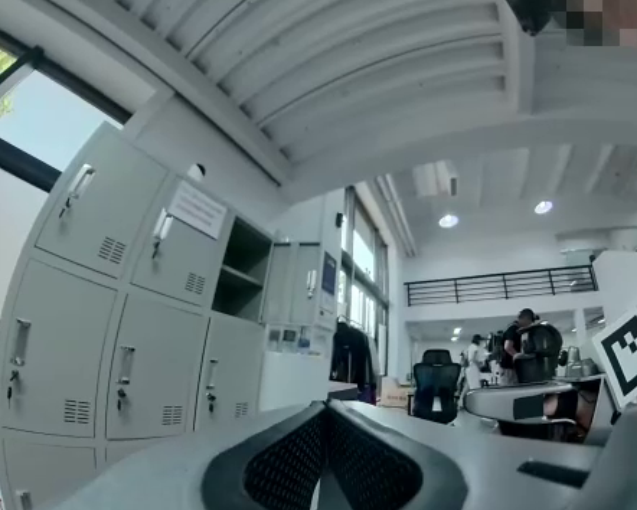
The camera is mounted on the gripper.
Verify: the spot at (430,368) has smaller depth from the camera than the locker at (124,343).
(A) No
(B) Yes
A
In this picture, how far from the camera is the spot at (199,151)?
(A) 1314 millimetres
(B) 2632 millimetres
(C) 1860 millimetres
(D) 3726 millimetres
A
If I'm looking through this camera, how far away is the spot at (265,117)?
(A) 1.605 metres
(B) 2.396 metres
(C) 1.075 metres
A
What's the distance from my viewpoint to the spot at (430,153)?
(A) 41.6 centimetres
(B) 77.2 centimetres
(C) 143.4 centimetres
C
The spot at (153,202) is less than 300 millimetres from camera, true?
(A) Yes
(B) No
B
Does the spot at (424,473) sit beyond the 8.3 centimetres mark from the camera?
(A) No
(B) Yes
A
